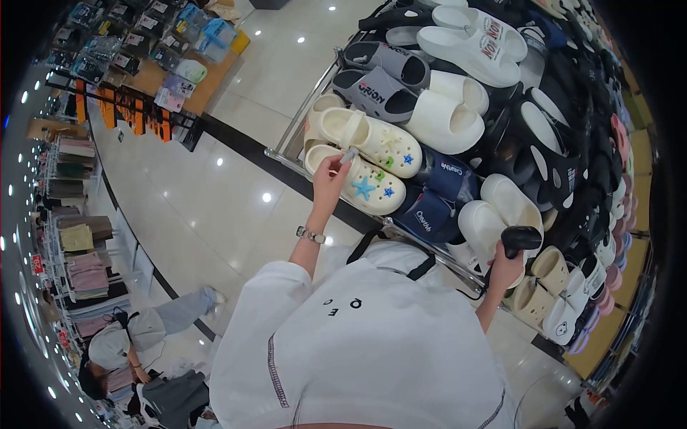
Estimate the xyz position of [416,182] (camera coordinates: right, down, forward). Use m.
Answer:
(0.202, -0.078, 0.487)

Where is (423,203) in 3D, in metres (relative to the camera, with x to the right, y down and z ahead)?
(0.199, -0.027, 0.445)

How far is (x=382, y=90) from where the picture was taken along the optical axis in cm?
43.6

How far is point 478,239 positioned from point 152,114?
7.171ft

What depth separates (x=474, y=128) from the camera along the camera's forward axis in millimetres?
356

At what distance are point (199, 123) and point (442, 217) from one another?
6.523 feet

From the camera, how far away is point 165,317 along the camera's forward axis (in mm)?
1041

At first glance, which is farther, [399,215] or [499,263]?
[399,215]

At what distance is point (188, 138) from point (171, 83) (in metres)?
0.682

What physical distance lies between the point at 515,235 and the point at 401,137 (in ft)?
1.038

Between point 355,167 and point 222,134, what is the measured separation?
5.227 feet

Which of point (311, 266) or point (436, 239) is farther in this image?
point (436, 239)

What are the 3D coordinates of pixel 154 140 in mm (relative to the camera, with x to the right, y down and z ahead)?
(-1770, -762, 1590)

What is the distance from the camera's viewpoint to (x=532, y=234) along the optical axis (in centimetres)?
28.8

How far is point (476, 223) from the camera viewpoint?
0.387 m

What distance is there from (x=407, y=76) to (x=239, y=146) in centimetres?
142.0

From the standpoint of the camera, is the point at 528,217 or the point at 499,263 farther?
the point at 528,217

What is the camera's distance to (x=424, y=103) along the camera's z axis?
0.396m

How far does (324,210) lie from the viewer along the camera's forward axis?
41.4 centimetres

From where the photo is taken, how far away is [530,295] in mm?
360

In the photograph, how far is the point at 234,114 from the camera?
1544 millimetres
